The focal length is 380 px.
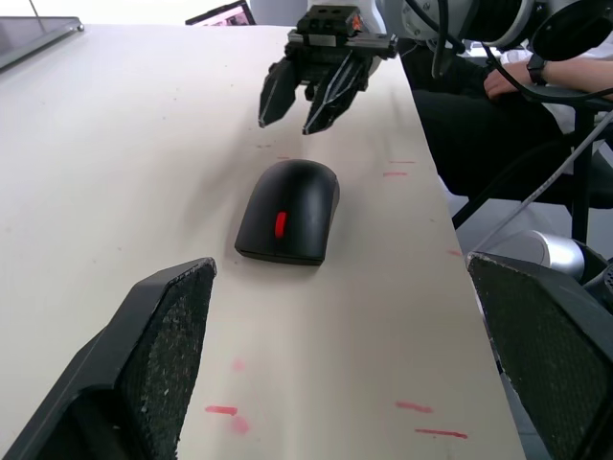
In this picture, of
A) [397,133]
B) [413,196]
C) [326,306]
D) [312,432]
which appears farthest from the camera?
[397,133]

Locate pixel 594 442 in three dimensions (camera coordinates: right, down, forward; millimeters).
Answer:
(51, 38, 66)

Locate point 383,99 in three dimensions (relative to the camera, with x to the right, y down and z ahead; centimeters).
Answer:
(8.8, -14.8, 43.4)

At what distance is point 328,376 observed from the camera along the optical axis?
18.3 centimetres

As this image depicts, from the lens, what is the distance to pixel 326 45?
0.255 m

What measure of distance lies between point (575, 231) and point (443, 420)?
927mm

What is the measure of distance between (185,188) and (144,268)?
0.090 m

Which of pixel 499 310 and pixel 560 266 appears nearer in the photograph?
pixel 499 310

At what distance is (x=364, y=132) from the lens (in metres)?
0.375

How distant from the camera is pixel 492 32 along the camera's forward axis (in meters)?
0.295

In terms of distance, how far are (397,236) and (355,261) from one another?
3.8 cm

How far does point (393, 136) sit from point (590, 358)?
12.90 inches

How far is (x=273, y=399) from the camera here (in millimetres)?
175

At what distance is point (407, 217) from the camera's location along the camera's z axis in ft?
0.901

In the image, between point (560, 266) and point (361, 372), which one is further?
point (560, 266)

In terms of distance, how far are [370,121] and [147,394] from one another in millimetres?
369

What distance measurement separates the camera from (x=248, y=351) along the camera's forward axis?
7.65 inches

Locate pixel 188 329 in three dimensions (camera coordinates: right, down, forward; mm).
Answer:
(-26, 23, 83)

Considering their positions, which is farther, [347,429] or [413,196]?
[413,196]

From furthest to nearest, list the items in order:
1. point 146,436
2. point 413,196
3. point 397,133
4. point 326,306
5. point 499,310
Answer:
1. point 397,133
2. point 413,196
3. point 326,306
4. point 499,310
5. point 146,436

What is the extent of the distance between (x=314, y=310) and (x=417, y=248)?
0.274ft

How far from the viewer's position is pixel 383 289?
0.733 feet

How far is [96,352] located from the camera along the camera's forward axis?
0.199 ft
